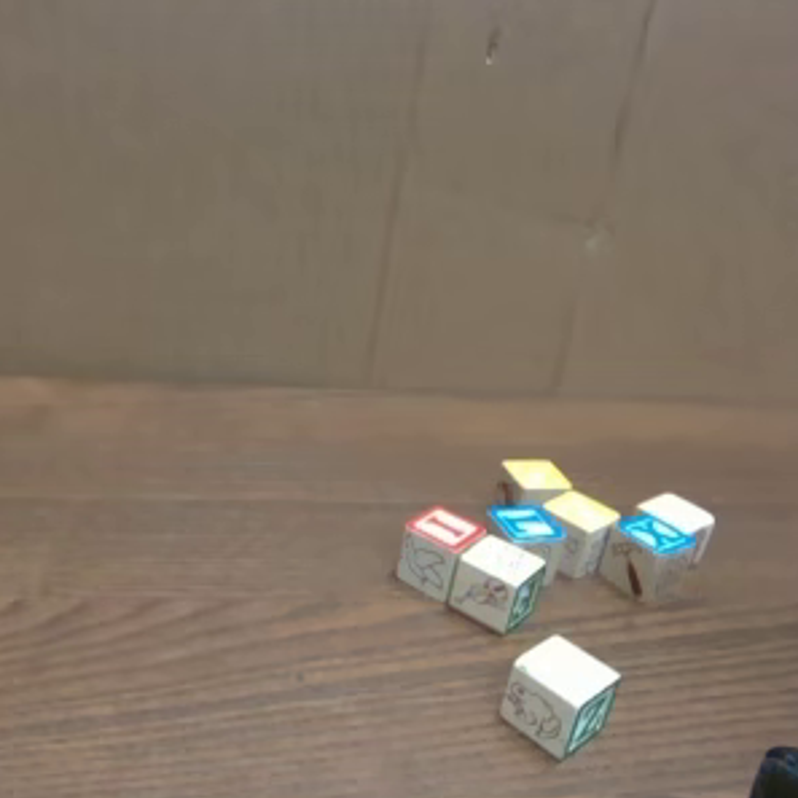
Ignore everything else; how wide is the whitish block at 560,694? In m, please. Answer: The whitish block at 560,694: about 0.042 m.
